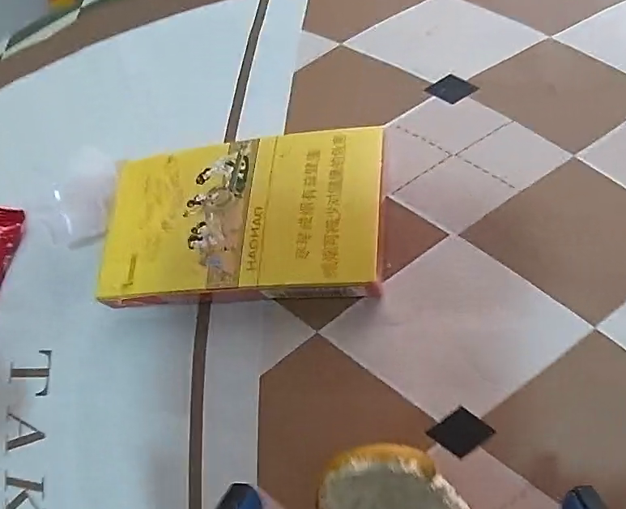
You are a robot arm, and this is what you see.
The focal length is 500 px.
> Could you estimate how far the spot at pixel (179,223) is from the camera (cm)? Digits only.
16.7
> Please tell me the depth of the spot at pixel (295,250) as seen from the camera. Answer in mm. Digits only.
151
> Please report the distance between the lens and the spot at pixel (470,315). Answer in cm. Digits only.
13.8
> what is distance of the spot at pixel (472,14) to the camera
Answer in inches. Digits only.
7.2
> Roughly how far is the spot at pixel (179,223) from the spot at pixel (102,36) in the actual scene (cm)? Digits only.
16.5
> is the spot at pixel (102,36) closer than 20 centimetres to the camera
No
